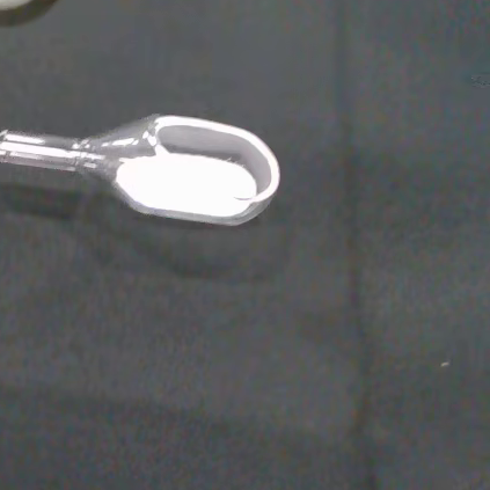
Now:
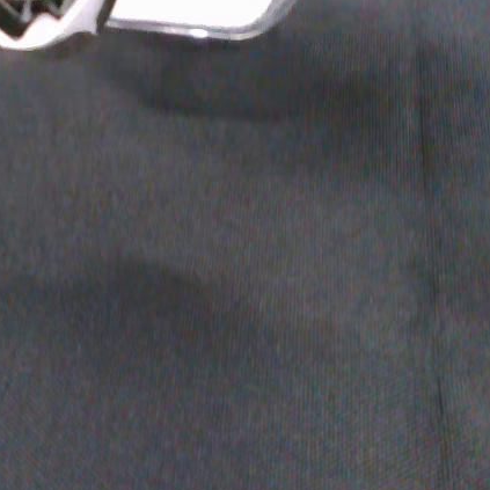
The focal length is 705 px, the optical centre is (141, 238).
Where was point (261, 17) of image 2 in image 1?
[241, 214]
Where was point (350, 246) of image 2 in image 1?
[306, 376]
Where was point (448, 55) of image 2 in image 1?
[368, 238]
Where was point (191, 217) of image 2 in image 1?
[202, 356]
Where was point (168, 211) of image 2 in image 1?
[187, 352]
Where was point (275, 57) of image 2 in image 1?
[253, 238]
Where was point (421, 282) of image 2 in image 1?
[351, 401]
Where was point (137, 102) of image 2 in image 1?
[161, 272]
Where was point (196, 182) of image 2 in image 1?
[204, 331]
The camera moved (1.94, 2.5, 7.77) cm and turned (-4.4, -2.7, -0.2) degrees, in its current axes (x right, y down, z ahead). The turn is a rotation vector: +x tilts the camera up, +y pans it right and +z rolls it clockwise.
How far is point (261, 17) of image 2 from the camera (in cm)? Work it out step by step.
Match in image 1: (241, 214)
Lens distortion: small
Without the rotation = (241, 214) rotated by (4.4, 2.7, 0.2) degrees = (276, 160)
Shift in y = 160 - 17 = 143 px
Pixels from centre = 160 - 238 = -78 px
Depth = (focal length * move down - pixels from centre * move ahead) / shift = (705 * 2.5 - (-78) * 7.77) / 143 = (1762.5 - (-606.06)) / 143 = 2368.56 / 143 = 16.6 cm
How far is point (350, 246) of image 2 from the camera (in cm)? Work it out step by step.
Match in image 1: (306, 376)
Lens distortion: small
Without the rotation = (306, 376) rotated by (4.4, 2.7, 0.2) degrees = (339, 322)
Shift in y = 322 - 246 = 76 px
Pixels from centre = 322 - 238 = 84 px
Depth = (focal length * move down - pixels from centre * move ahead) / shift = (705 * 2.5 - 84 * 7.77) / 76 = (1762.5 - 652.68) / 76 = 1109.82 / 76 = 14.6 cm
